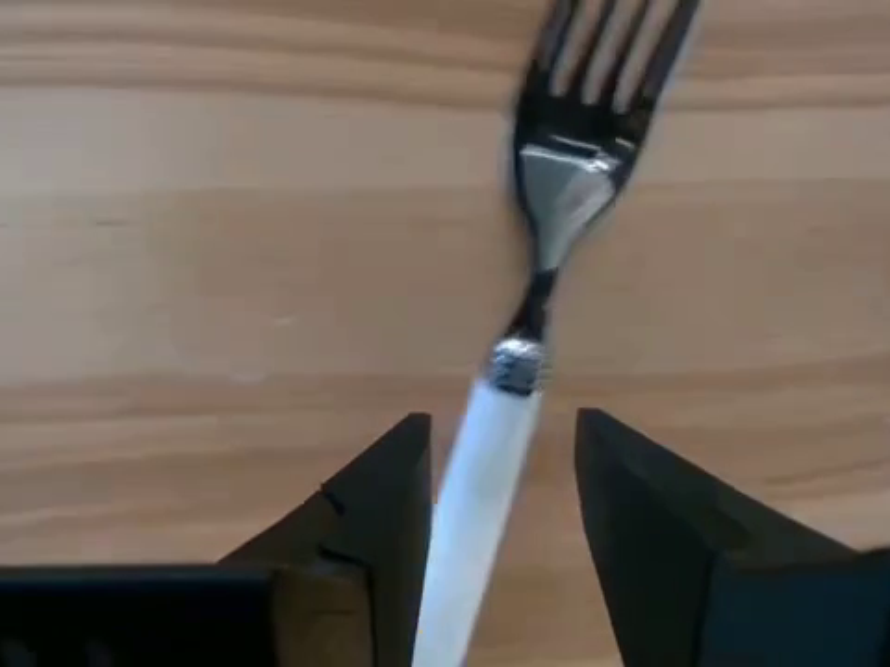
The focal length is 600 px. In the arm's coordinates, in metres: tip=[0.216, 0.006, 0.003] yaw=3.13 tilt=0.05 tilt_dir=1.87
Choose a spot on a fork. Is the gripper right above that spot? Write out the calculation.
Fork: pixel (579, 138)
Where the gripper would land: (503, 412)
Offset right in the image: about 0.011 m
Offset up in the image: about 0.051 m
Image right, in the arm's axes = (cos(yaw), sin(yaw)) = (cos(3.13), sin(3.13)) = (-1.000, 0.012)
Image up, in the arm's axes = (-sin(yaw), cos(yaw)) = (-0.012, -1.000)
Move = offset right * image right + offset up * image up = 0.011 * (-1.000, 0.012) + 0.051 * (-0.012, -1.000) = (-0.012, -0.051) m
New position = tip + move = (0.216, 0.006) + (-0.012, -0.051) = (0.204, -0.045) m
Distance to move = sqrt((-0.012)^2 + (-0.051)^2) = 0.052 m
Lined up (within 0.02 m)? 0.052 >= 0.02, so no
